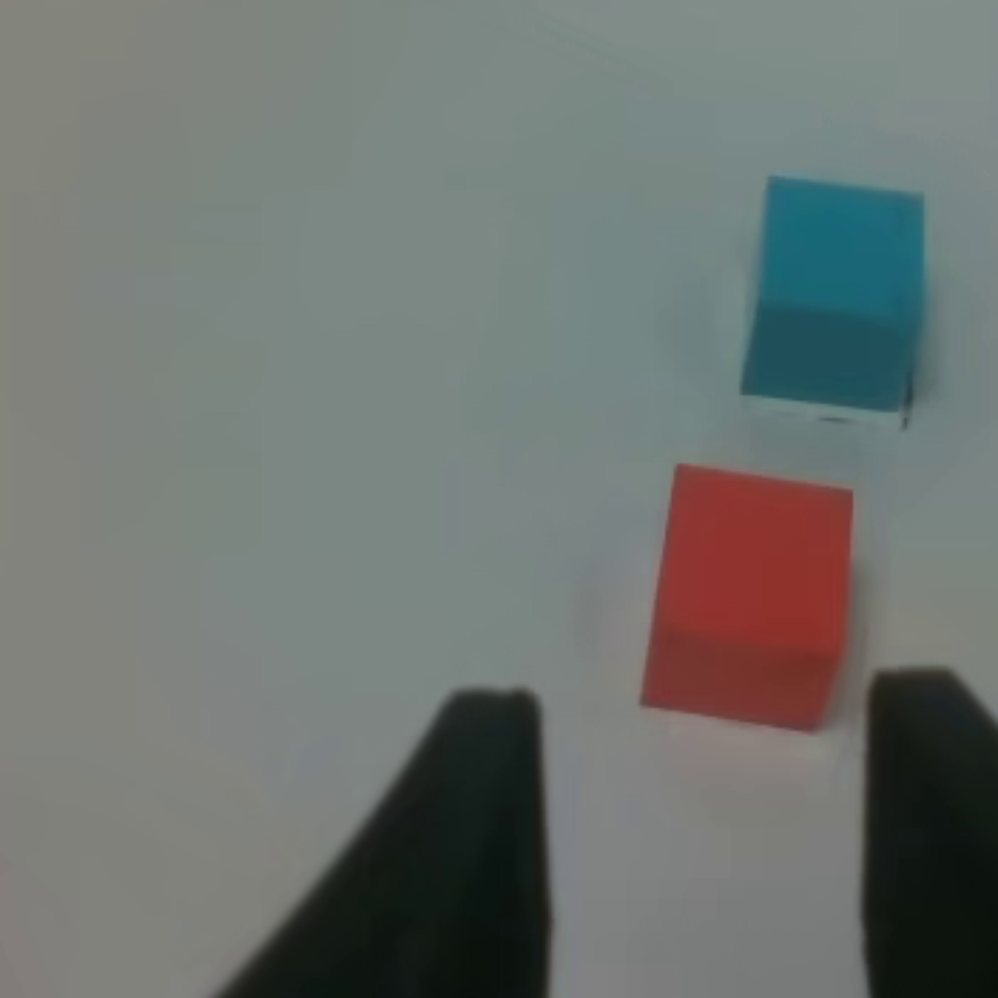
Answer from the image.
(1) Project the fingertip-to-red cube at (x=749, y=592) vector onto the approach axis: how long is it?
Solution: 20.1 cm.
(2) The blue cube at (x=837, y=294): how far in front of the fingers, along the direction the hand points?
Solution: 27.5 cm.
(3) Could you tell me how far to the left or right the blue cube at (x=837, y=294) is from the fingers?
Solution: Right: 4.7 cm.
(4) State whether the red cube at (x=749, y=592) appears left or right of the gripper.
Solution: Right.
